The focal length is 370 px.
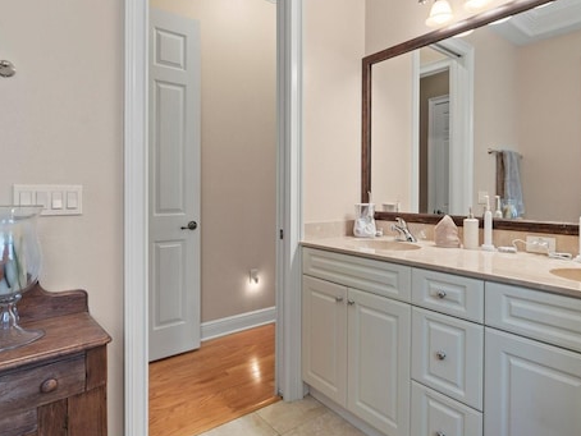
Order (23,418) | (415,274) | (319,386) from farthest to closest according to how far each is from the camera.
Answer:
(319,386)
(415,274)
(23,418)

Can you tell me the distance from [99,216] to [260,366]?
1.55 meters

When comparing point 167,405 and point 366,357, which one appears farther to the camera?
point 167,405

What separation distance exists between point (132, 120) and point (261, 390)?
1657 millimetres

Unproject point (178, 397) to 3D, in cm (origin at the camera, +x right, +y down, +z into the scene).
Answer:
(-61, 99, 227)

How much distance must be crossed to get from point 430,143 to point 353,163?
49 cm

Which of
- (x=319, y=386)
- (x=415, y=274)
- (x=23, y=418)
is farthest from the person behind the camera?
(x=319, y=386)

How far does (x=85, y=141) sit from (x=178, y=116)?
48.4 inches

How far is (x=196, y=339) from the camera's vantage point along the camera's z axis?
285cm

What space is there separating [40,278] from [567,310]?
175 cm

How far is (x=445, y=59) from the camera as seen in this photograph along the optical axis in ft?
6.35

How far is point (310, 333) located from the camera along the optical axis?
2099 mm

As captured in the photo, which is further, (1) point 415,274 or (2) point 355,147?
(2) point 355,147

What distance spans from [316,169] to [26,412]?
1578mm

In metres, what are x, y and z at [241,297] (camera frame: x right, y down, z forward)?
(-0.38, 0.63, 3.16)

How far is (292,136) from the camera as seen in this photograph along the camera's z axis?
204cm

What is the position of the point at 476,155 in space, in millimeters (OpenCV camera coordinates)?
(975, -328, 1849)

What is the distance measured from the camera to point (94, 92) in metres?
1.49

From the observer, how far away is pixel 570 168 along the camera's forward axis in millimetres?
1520

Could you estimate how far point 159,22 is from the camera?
2.49 meters

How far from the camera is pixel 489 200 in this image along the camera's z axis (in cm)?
180

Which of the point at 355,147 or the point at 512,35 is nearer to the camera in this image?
the point at 512,35

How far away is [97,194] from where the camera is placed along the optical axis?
1.54 metres
